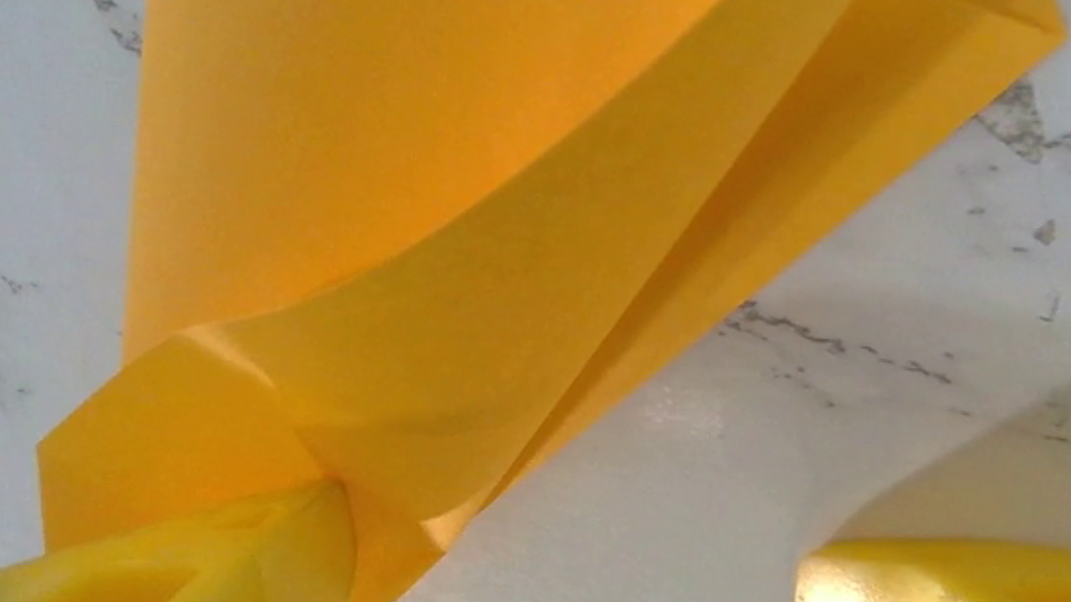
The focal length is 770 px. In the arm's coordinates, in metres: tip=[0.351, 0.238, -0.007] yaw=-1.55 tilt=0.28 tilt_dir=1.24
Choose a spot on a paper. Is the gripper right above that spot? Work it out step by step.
Paper: at (497, 104)
Spot straight below the gripper: (608, 524)
Offset right in the image ≈ -0.011 m
Offset up in the image ≈ 0.051 m
Image right, in the arm's axes = (cos(yaw), sin(yaw)) = (cos(-1.55), sin(-1.55)) = (0.021, -1.000)
Image up, in the arm's axes = (-sin(yaw), cos(yaw)) = (1.000, 0.021)
Move = offset right × image right + offset up × image up = -0.011 × (0.021, -1.000) + 0.051 × (1.000, 0.021) = (0.051, 0.012) m
New position = tip + move = (0.351, 0.238) + (0.051, 0.012) = (0.402, 0.250) m
Length of the move = √(0.051² + 0.012²) = 0.052 m
Lined up (within 0.02 m)? 0.052 ≥ 0.02, so no
